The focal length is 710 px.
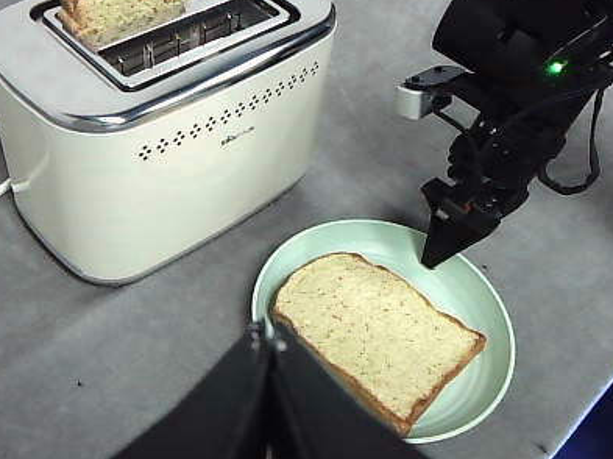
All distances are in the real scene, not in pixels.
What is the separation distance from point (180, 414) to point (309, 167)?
23.20 inches

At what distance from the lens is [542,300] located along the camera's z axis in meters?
0.605

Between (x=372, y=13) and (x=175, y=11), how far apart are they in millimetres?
426

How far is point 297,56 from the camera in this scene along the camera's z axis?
1.650 feet

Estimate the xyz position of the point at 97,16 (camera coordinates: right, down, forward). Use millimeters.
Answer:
(-145, -148, 480)

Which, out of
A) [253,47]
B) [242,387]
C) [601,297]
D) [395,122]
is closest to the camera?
[242,387]

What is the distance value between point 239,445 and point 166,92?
0.375 metres

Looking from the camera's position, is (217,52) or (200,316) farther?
(200,316)

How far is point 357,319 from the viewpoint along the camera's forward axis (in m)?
0.540

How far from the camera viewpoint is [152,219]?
19.97 inches

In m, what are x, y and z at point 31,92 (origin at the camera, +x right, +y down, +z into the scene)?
(-0.170, -0.085, 0.430)

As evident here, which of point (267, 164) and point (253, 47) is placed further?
point (267, 164)

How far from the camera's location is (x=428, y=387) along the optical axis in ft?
1.671

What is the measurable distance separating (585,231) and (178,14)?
16.36 inches

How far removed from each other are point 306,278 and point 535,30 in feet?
0.800

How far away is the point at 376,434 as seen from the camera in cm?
9.1

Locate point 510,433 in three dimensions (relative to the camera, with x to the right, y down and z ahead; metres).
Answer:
(0.145, 0.145, 0.521)

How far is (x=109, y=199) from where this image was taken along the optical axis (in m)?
0.470

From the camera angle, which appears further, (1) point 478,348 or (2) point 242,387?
(1) point 478,348

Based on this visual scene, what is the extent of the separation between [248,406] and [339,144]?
0.616 meters

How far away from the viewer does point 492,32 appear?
46.3 centimetres

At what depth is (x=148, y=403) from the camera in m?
0.498

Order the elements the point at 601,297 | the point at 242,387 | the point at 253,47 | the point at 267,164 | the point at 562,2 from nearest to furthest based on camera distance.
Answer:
the point at 242,387 → the point at 562,2 → the point at 253,47 → the point at 267,164 → the point at 601,297
